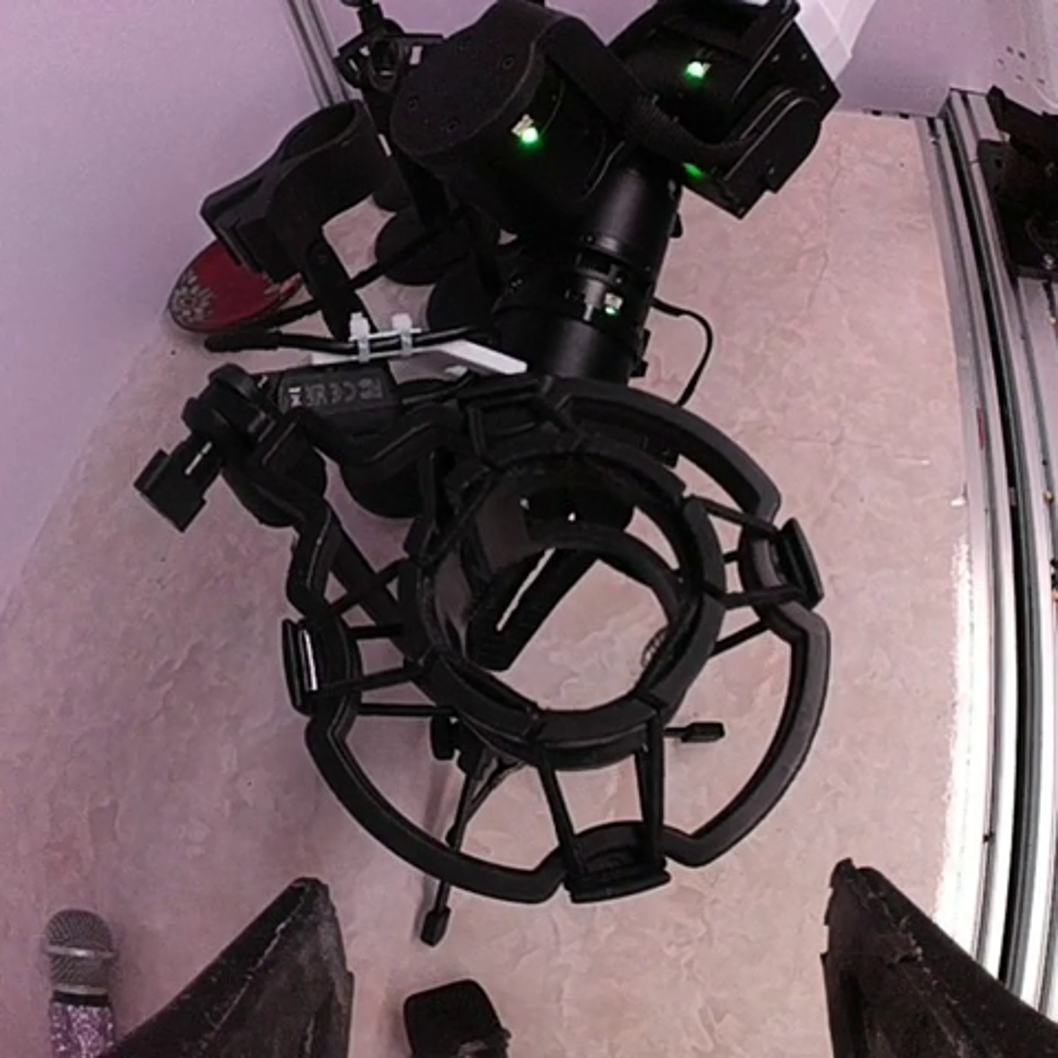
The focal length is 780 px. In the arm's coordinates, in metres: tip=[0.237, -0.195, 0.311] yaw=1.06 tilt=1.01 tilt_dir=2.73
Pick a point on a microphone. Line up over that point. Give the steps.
Microphone: at (80, 948)
Going straight down, the gripper lands at: (683, 939)
Error right in the image ≈ -0.335 m
Error up in the image ≈ -0.032 m
Image right, in the arm's axes = (cos(yaw), sin(yaw)) = (cos(1.06), sin(1.06)) = (0.489, 0.872)
Image up, in the arm's axes = (-sin(yaw), cos(yaw)) = (-0.872, 0.489)
Move = error right * image right + error up * image up = -0.335 * (0.489, 0.872) + (-0.032) * (-0.872, 0.489) = (-0.136, -0.308) m
Goal = tip + move = (0.237, -0.195) + (-0.136, -0.308) = (0.101, -0.503) m
Length of the move = sqrt((-0.136)^2 + (-0.308)^2) = 0.337 m
Already lined up (within 0.02 m)? 0.337 >= 0.02, so no
